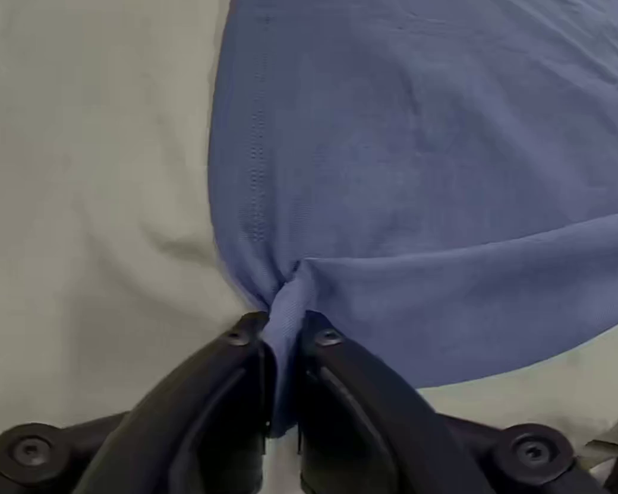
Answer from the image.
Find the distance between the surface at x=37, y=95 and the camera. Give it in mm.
It's 123 millimeters away.
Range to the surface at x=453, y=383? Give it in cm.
18.5 centimeters, roughly.
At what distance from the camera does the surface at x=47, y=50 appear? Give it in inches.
That's 4.9 inches.
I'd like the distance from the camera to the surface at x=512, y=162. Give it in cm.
Close to 18.4 centimeters.
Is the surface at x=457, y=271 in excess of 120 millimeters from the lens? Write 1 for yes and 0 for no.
1
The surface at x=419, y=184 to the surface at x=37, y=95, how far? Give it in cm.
roughly 21.0 centimeters
